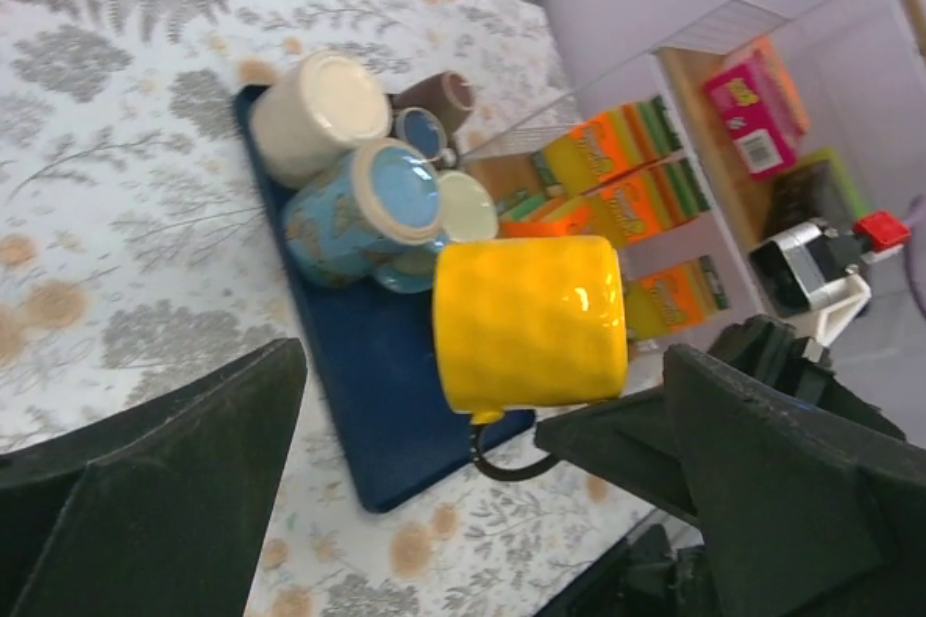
If the column index for the speckled mug at <369, 210> were accidentally copied from the yellow mug at <528, 311>, would it be too large or too small, with columns numbered left to right?
too large
If a divider were set up midway between the yellow mug at <528, 311> and the speckled mug at <369, 210>, which compartment would the yellow mug at <528, 311> end up in, from the camera's view: right or left?
right
Suppose the gripper picks items starting from the bottom of the frame and working up. Which of the speckled mug at <369, 210> or the yellow mug at <528, 311> does it pick second?
the speckled mug
